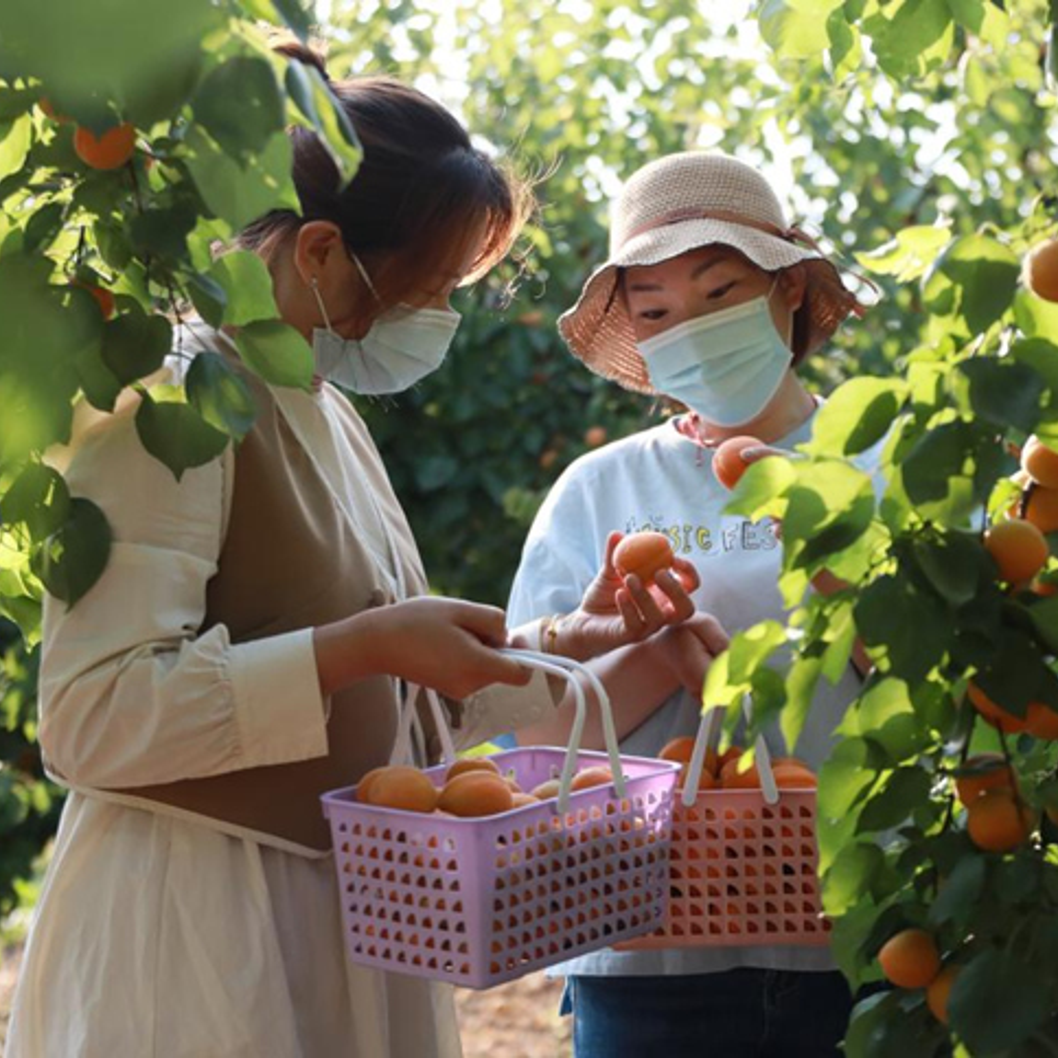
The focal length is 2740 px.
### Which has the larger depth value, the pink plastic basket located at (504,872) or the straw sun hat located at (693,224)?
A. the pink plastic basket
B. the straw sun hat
B

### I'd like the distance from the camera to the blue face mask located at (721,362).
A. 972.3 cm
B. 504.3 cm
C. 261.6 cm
C

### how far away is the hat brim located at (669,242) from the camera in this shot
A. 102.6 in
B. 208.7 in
A

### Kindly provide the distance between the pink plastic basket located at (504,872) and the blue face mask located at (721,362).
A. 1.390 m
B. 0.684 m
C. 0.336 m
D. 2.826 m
B

